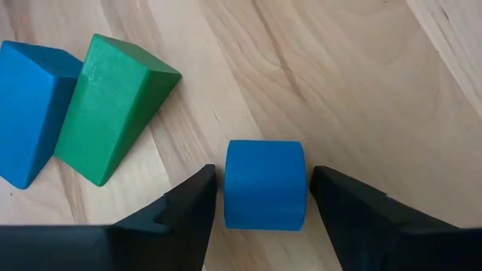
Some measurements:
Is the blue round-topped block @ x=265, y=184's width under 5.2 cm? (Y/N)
Y
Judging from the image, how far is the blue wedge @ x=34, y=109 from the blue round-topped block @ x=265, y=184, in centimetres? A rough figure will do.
10 cm
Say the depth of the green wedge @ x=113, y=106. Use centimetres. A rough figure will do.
10 cm, roughly.
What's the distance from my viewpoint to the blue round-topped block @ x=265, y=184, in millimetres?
It's roughly 84 mm from the lens.
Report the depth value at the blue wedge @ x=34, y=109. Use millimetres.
Approximately 96 mm.
